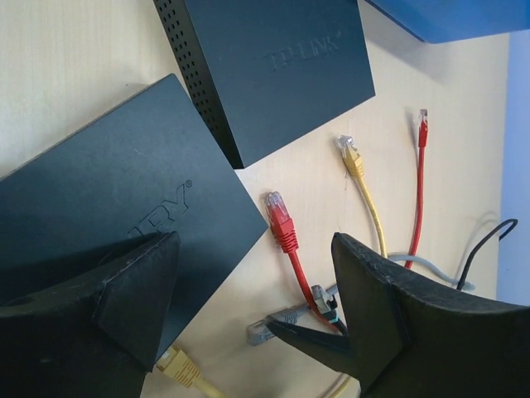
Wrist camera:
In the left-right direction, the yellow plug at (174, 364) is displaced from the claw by 4.1 cm left.
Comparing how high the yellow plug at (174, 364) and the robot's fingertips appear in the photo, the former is lower.
